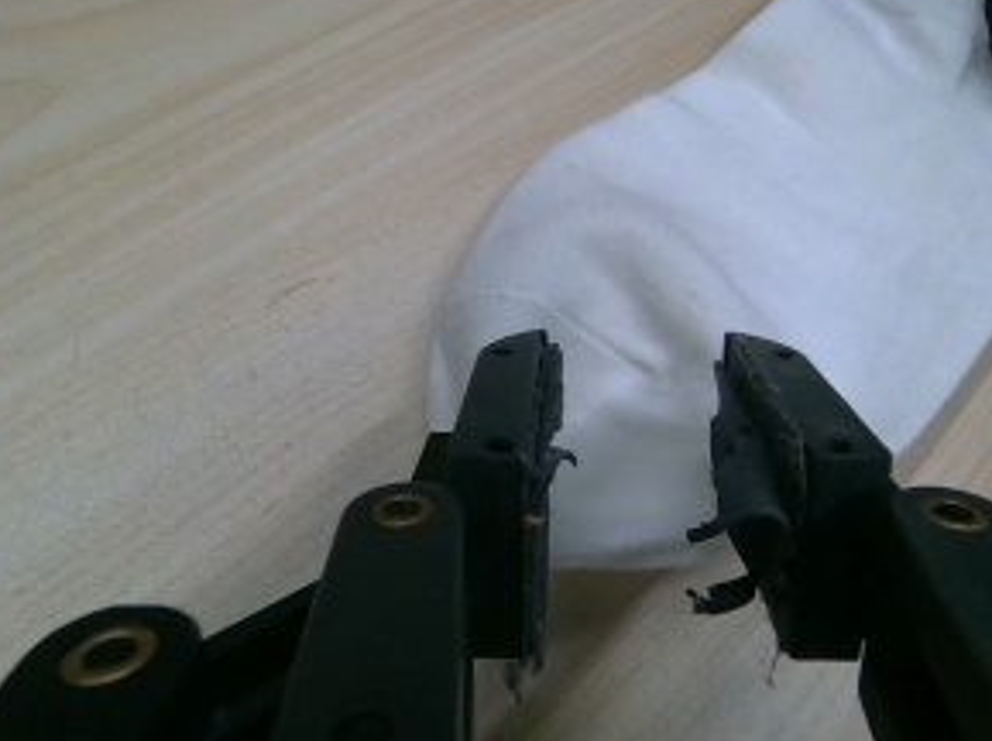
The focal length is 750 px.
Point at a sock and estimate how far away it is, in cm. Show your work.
Pixel: (828, 200)
Edges: (632, 108), (919, 427)
Size in the image = √((919 - 632)² + (427 - 108)²) = 429 px
Physical size ≈ 8.2 cm
Depth = focal length × physical size / size in the image = 750 × 8.2 / 429 = 14.3 cm
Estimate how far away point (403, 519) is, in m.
0.066
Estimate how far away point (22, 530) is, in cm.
9.9
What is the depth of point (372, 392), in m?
0.118
